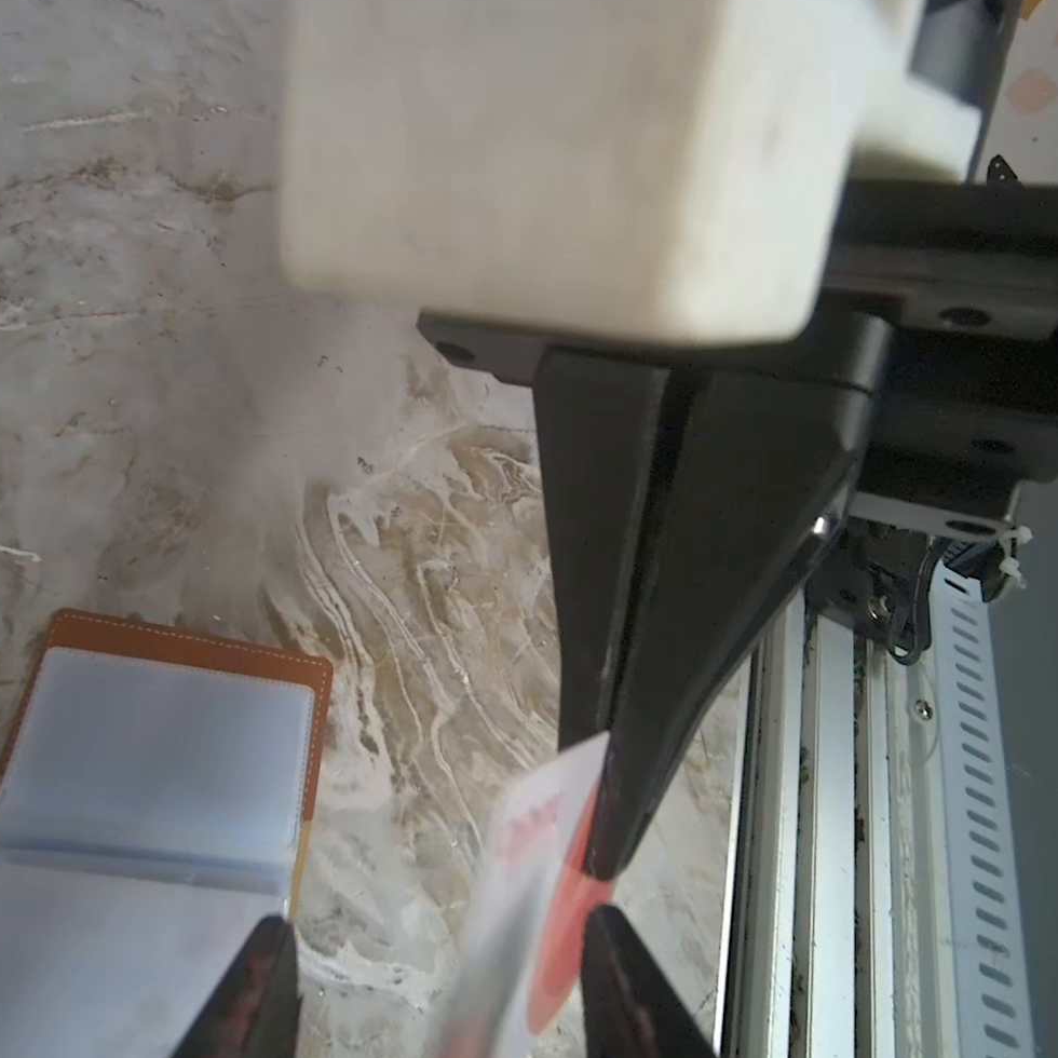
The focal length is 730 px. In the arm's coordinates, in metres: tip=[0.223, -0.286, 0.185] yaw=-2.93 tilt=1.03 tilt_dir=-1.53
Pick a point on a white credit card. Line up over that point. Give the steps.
White credit card: at (533, 895)
Spot straight below the gripper: (286, 1000)
Error right in the picture ≈ 0.017 m
Error up in the picture ≈ 0.010 m
Picture right, in the arm's axes = (cos(yaw), sin(yaw)) = (cos(-2.93), sin(-2.93)) = (-0.978, -0.210)
Picture up, in the arm's axes = (-sin(yaw), cos(yaw)) = (0.210, -0.978)
Move = error right × picture right + error up × picture up = 0.017 × (-0.978, -0.210) + 0.010 × (0.210, -0.978) = (-0.015, -0.013) m
Goal = tip + move = (0.223, -0.286) + (-0.015, -0.013) = (0.208, -0.299) m
Length of the move = √((-0.015)² + (-0.013)²) = 0.01985 m
Lined up before moving (within 0.02 m)? 0.01985 < 0.02, so yes
